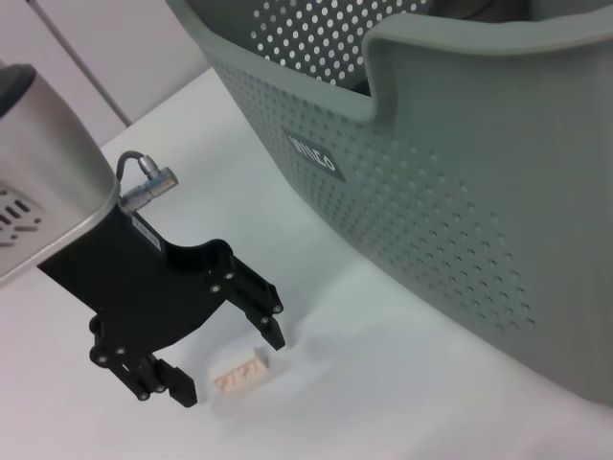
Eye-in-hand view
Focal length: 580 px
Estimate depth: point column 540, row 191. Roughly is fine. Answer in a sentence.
The camera is 16 centimetres from point column 540, row 191.
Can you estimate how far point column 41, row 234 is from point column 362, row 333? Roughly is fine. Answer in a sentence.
My estimate is 19 centimetres.
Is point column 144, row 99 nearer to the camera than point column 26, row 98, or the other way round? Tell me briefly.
Should be point column 26, row 98.
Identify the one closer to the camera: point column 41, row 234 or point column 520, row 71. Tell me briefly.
Looks like point column 520, row 71.
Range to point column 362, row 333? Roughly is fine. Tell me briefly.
Roughly 34 centimetres.
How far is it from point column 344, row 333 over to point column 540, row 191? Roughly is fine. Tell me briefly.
Straight line: 20 centimetres.
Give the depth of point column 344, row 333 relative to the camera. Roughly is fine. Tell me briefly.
Roughly 34 centimetres.
